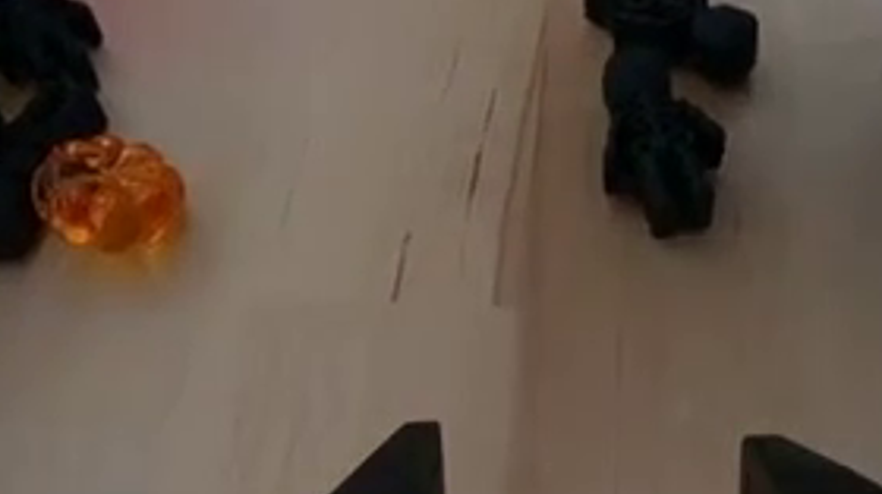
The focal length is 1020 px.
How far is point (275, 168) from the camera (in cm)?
18.3
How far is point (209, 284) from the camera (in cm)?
17.0
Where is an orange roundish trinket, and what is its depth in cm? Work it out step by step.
Pixel: (105, 180)
Edges: (36, 193), (184, 193)
Apparent span = 184 - 36 = 148 px
Real span ~ 2.4 cm
Distance = focal length * real span / apparent span = 1020 * 2.4 / 148 = 16.5 cm
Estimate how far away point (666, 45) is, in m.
0.19
